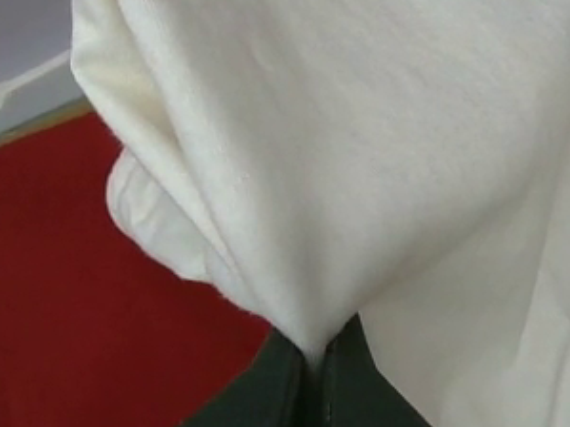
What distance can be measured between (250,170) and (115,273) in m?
0.23

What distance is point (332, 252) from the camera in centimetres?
14.0

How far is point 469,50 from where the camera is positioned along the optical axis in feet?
0.62

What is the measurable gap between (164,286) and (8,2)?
0.586ft

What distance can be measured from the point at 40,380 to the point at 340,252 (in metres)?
0.26

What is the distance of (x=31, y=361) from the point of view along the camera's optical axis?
36.3cm

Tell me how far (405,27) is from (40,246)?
0.796 ft

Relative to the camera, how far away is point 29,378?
0.36 metres

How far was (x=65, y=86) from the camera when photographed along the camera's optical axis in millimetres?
464

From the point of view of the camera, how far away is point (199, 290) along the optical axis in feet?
1.09

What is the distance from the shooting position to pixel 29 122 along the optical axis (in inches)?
18.85

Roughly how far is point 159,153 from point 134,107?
12mm

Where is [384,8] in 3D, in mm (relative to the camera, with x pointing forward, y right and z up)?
(186, 25, 51)

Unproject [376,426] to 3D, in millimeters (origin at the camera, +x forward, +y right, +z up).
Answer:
(85, 11, -25)

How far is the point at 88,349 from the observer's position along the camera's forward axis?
1.152ft

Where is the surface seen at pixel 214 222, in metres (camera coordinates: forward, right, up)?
(0.134, -0.012, -0.002)

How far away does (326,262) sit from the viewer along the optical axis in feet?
0.45

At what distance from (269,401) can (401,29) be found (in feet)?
0.38
